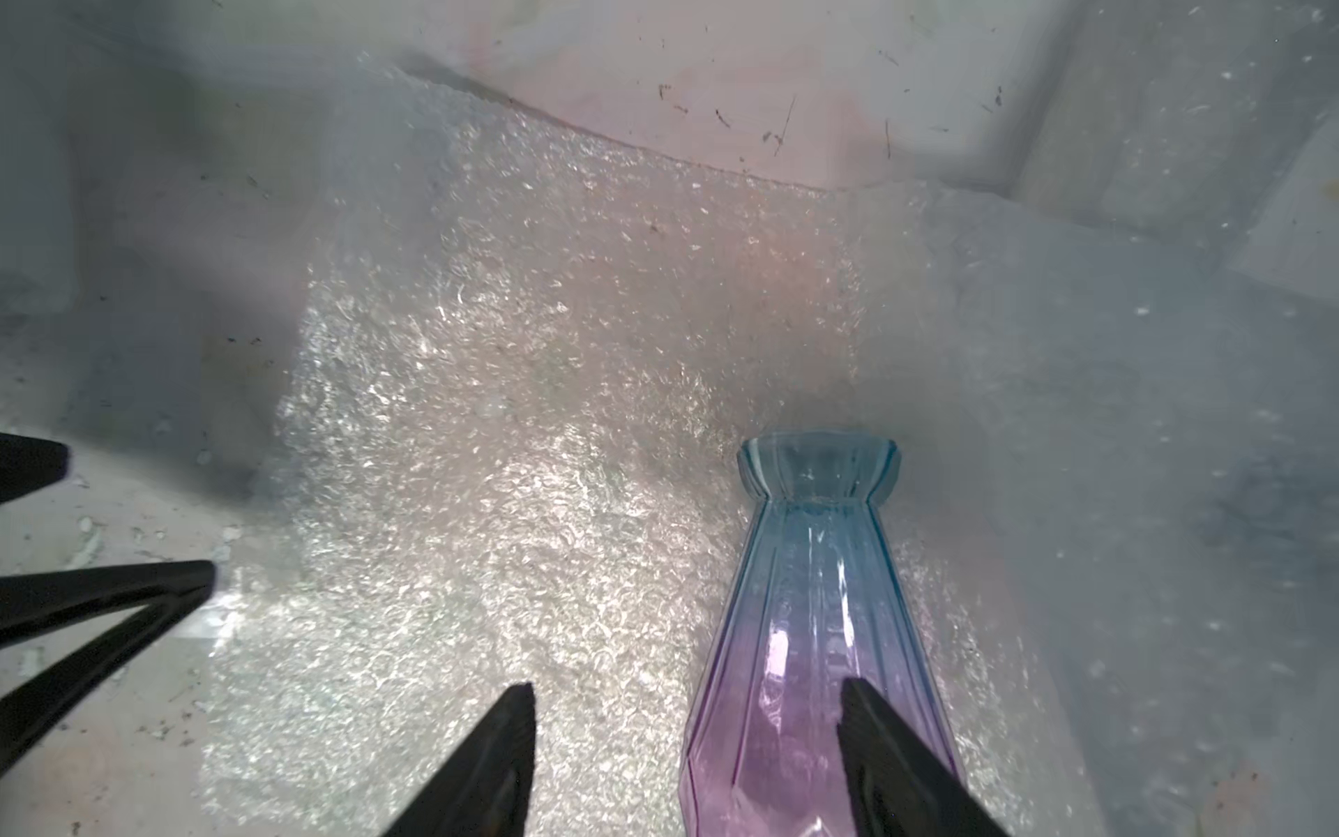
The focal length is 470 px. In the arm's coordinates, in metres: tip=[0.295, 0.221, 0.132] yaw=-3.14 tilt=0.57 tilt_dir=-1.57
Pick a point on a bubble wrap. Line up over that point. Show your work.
Bubble wrap: at (506, 470)
Spot straight below the gripper: (676, 583)
Error right in the image ≈ -0.078 m
Error up in the image ≈ 0.046 m
Image right, in the arm's axes = (cos(yaw), sin(yaw)) = (cos(-3.14), sin(-3.14)) = (-1.000, -0.002)
Image up, in the arm's axes = (-sin(yaw), cos(yaw)) = (0.002, -1.000)
Move = error right × image right + error up × image up = -0.078 × (-1.000, -0.002) + 0.046 × (0.002, -1.000) = (0.078, -0.046) m
Goal = tip + move = (0.295, 0.221) + (0.078, -0.046) = (0.373, 0.175) m
Length of the move = √(0.078² + (-0.046)²) = 0.091 m
Lined up to begin with (within 0.02 m)? 0.091 ≥ 0.02, so no
